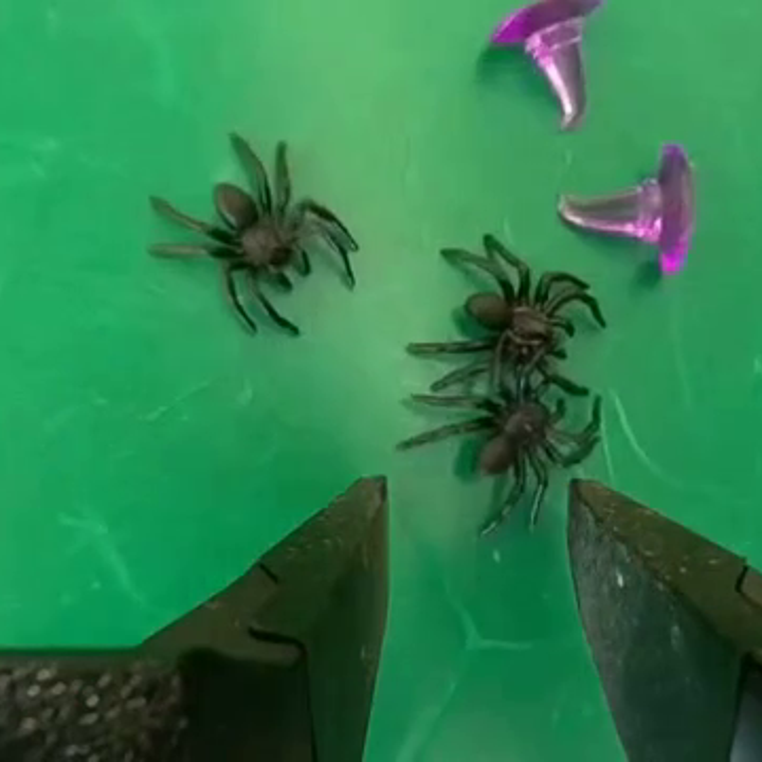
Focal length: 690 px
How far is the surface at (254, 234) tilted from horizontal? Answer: 3°.
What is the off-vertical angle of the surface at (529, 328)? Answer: 88°.
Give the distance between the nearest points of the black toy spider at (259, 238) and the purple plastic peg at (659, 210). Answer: 39 mm.
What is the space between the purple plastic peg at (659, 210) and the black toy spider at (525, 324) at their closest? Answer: 9 mm.
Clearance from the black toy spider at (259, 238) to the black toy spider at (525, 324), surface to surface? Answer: 14 mm.
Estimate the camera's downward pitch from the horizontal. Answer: 79°.
